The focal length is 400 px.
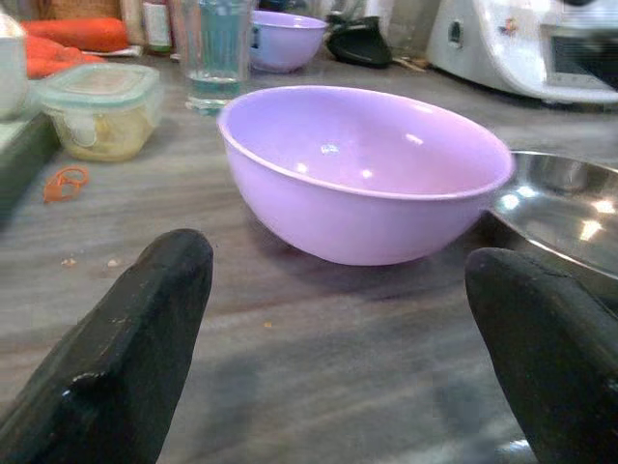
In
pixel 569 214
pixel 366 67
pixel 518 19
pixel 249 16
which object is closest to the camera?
pixel 569 214

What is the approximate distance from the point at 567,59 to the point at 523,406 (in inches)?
23.04

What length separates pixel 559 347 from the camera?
2.63 inches

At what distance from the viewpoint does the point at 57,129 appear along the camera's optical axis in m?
0.260

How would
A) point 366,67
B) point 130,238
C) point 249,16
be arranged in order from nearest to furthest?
point 130,238, point 249,16, point 366,67

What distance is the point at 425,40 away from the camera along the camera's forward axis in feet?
2.347

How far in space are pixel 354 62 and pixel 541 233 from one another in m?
0.483

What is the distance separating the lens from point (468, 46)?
0.572m

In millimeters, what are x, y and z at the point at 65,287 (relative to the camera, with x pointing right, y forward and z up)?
(-110, 172, -25)

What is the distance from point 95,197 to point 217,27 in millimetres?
191

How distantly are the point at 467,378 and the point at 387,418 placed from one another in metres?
0.039

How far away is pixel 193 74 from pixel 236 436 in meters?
0.323

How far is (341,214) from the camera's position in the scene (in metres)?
0.148

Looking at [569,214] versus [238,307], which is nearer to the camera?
[238,307]

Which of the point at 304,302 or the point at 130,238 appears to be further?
the point at 130,238

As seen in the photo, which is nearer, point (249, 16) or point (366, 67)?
point (249, 16)

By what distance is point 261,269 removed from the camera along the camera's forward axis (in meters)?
0.194

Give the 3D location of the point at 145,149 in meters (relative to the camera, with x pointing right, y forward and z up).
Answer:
(-0.126, 0.293, 0.061)

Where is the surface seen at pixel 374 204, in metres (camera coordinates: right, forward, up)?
(0.022, 0.141, 0.009)

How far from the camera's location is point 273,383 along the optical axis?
0.144 m

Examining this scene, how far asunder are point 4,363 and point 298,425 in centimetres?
10.7

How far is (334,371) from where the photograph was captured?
0.150 meters

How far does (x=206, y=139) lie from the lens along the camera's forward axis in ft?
1.051
